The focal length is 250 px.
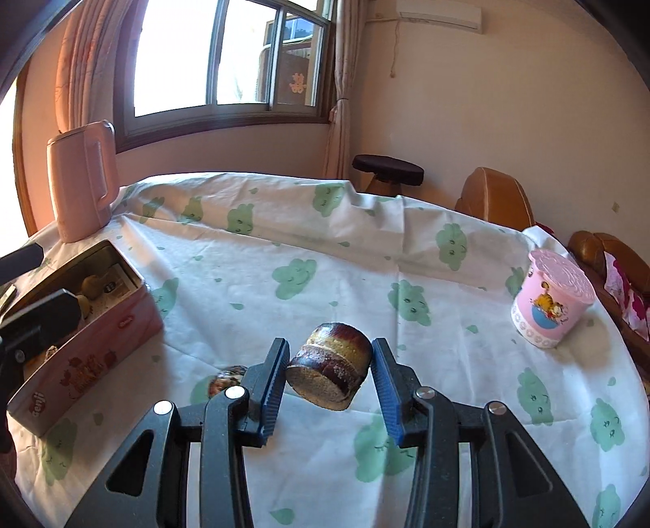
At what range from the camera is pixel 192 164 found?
1111 millimetres

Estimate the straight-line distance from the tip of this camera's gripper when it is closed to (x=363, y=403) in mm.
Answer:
60

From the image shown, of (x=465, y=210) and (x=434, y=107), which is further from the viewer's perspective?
(x=434, y=107)

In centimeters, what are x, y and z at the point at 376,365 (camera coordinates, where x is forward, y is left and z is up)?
(10.5, -2.2, -3.8)

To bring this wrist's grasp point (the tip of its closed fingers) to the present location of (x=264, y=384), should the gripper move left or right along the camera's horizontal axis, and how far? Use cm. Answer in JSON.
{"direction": "left", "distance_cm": 2.4}

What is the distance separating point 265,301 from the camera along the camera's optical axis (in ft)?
0.76

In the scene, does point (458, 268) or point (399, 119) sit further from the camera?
point (399, 119)

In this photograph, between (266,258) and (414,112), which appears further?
(414,112)

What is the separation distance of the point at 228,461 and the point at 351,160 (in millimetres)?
2541

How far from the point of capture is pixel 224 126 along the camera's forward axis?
1156mm

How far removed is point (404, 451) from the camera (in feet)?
0.41

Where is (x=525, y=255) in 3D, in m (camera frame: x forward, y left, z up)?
(0.280, -0.290, 0.036)

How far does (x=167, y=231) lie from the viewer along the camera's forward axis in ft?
1.02

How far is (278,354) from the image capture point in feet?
0.34

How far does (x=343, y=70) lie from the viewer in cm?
156.1

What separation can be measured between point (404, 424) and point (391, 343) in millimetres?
135

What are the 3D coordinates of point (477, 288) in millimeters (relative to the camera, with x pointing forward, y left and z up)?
(276, -191, -11)

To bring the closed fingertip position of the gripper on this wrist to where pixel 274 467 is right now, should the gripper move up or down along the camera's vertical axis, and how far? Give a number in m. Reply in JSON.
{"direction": "down", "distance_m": 0.076}

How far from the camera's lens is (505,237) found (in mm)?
291

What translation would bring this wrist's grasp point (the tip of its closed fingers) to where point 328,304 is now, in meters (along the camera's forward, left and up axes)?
(0.102, 0.001, 0.013)

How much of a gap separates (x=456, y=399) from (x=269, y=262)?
234 mm

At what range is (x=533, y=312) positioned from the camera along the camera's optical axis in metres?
0.20

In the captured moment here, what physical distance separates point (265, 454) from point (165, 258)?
0.25m

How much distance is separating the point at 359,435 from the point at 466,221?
29.9cm

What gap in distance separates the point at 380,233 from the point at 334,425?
22.4cm

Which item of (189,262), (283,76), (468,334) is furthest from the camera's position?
(283,76)

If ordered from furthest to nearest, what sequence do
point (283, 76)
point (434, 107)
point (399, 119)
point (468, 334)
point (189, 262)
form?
1. point (399, 119)
2. point (434, 107)
3. point (283, 76)
4. point (189, 262)
5. point (468, 334)
